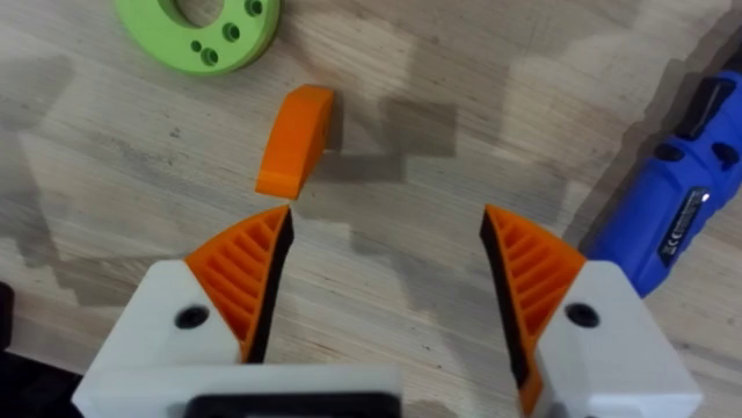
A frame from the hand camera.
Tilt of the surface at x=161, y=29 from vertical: 88°
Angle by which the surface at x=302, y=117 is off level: 60°
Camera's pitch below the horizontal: 66°
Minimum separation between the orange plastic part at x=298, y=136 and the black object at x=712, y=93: 19.6 centimetres
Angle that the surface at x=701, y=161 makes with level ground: 23°
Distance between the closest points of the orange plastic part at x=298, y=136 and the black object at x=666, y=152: 19.2 centimetres
